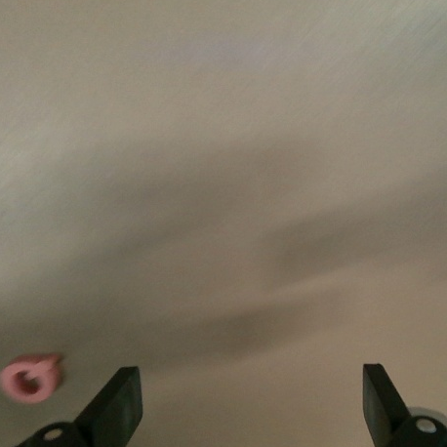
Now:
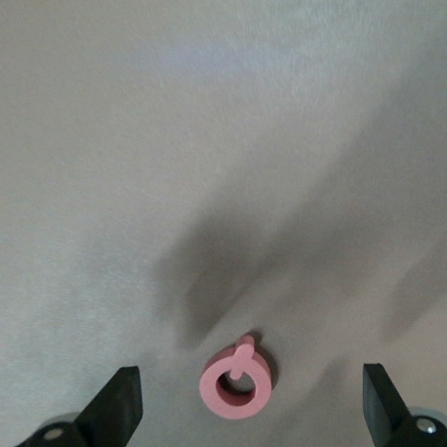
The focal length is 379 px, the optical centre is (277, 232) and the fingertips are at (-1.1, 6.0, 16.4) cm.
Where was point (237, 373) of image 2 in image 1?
[33, 375]
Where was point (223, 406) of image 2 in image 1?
[13, 390]
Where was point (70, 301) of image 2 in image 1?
out of view
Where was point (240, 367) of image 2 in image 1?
[37, 372]
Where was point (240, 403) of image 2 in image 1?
[30, 393]
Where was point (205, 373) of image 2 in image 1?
[8, 366]
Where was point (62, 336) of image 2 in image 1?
out of view
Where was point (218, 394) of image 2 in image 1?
[14, 383]
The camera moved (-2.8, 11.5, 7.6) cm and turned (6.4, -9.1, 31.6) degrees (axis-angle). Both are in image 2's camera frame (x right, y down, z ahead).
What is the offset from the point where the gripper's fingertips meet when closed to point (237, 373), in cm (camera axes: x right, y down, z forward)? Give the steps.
Same point in image 1: (33, 375)
Lens distortion: small
Without the rotation = (33, 375) rotated by (-6.4, 9.1, -31.6) degrees = (214, 505)
Shift in y = 505 − 373 = 132 px
Pixels from centre = 505 − 232 = 273 px
Depth = (focal length × move down − pixels from centre × move ahead) / shift = (379 × 11.5 − 273 × 7.6) / 132 = (4358.5 − 2074.8) / 132 = 2283.7 / 132 = 17.3 cm
Right of the camera = (x − centre x) × depth / focal length = (237 − 277) × 17.3 / 379 = -1.8 cm
Down from the camera = (y − centre y) × depth / focal length = (373 − 232) × 17.3 / 379 = 6.4 cm
From the fingertips = (right, down, depth) − fingertips = (-1.8, 6.4, 17.3) − (-1.1, 6.0, 16.4) = (-0.7, 0.4, 0.9) cm
Between the fingers? maybe
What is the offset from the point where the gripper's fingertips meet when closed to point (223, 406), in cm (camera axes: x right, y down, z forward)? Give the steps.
Same point in image 1: (13, 390)
Lens distortion: small
Without the rotation = (13, 390) rotated by (-6.4, 9.1, -31.6) degrees = (205, 528)
Shift in y = 528 − 406 = 122 px
Pixels from centre = 528 − 232 = 296 px
Depth = (focal length × move down − pixels from centre × move ahead) / shift = (379 × 11.5 − 296 × 7.6) / 122 = (4358.5 − 2249.6) / 122 = 2108.9 / 122 = 17.3 cm
Right of the camera = (x − centre x) × depth / focal length = (223 − 277) × 17.3 / 379 = -2.5 cm
Down from the camera = (y − centre y) × depth / focal length = (406 − 232) × 17.3 / 379 = 7.9 cm
From the fingertips = (right, down, depth) − fingertips = (-2.5, 7.9, 17.3) − (-1.1, 6.0, 16.4) = (-1.4, 1.9, 0.9) cm
Between the fingers? no
